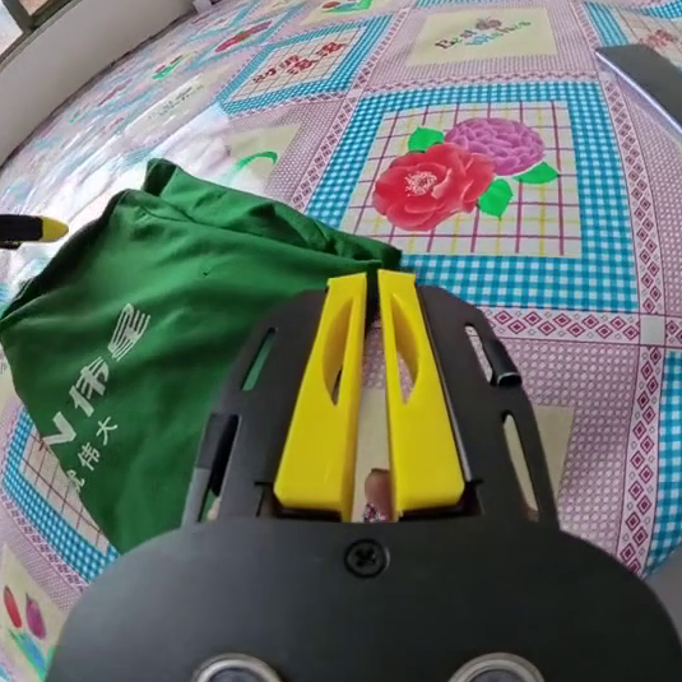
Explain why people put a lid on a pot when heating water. A lid traps heat and steam, so the water heats up faster.
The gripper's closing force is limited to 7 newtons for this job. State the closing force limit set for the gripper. The closing force limit is 7 newtons.
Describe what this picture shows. A black gripper with yellow fingers is positioned by a piece of green fabric with white lettering, lying on a colorful floral and checkered cloth.
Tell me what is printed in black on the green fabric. The printing is white, not black.
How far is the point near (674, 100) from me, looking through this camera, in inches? 9
